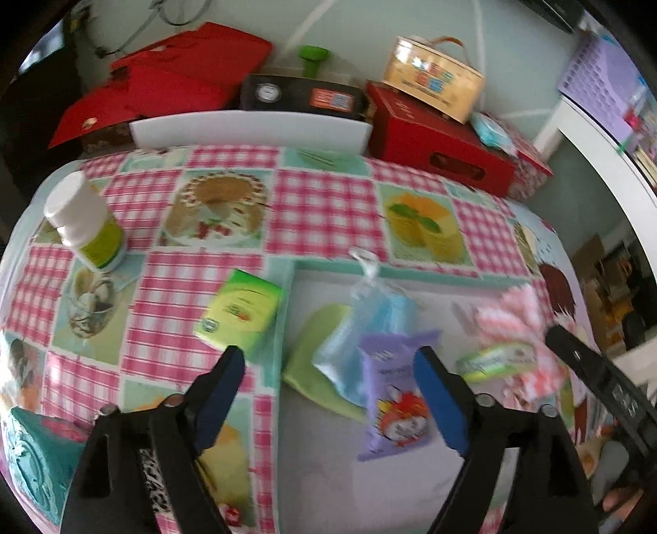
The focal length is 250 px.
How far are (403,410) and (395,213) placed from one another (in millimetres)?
216

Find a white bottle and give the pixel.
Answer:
[83, 224]

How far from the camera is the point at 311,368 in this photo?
0.535 feet

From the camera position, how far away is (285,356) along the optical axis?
170 millimetres

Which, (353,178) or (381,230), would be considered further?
(353,178)

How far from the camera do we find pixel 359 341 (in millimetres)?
156

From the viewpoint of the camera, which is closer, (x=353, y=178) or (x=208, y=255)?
(x=208, y=255)

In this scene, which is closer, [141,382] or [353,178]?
[141,382]

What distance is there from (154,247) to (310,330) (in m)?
0.18

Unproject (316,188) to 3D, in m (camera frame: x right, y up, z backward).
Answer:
(-0.013, 0.109, -0.278)

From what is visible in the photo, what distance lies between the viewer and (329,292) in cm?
21.7

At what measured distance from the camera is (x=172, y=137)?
0.30m

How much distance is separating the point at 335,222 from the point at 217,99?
269mm

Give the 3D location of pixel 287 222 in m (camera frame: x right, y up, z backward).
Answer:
(-0.041, 0.061, -0.249)

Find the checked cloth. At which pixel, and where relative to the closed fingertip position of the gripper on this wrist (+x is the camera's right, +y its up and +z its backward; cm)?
[324, 209], offset (-0.3, 11.4, -13.5)

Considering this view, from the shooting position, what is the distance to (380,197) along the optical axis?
11.46 inches

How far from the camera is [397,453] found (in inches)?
6.16

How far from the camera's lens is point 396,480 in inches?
5.89

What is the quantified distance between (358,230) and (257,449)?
224 millimetres
